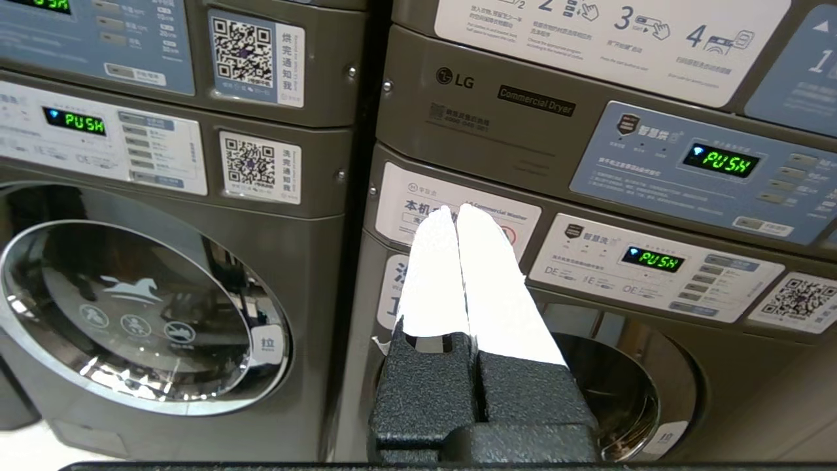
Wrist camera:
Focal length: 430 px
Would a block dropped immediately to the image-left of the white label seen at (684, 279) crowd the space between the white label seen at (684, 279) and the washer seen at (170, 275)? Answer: Yes
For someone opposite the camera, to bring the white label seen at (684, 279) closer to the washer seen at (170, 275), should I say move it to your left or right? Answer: Right
